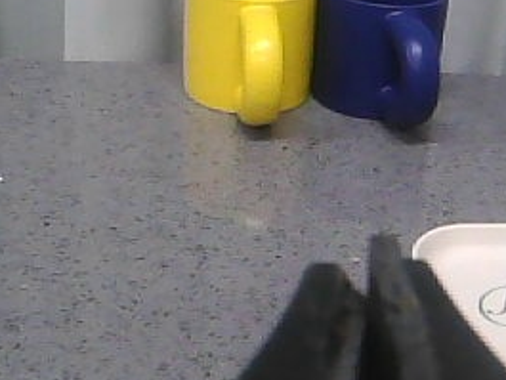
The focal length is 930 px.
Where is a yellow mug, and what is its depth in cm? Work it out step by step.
Position in the image: (249, 27)
Edge pixels: (183, 38), (311, 47)
Span in pixels = sqrt((311 - 183)**2 + (47 - 38)**2) = 128 px
Physical span ~ 8.4 cm
Distance from the camera = focal length * physical span / span in pixels = 930 * 8.4 / 128 = 61.0 cm
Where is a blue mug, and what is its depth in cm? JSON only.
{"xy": [380, 20], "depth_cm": 59.0}
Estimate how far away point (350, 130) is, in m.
0.605
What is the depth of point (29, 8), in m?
0.677
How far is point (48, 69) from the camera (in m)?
0.652
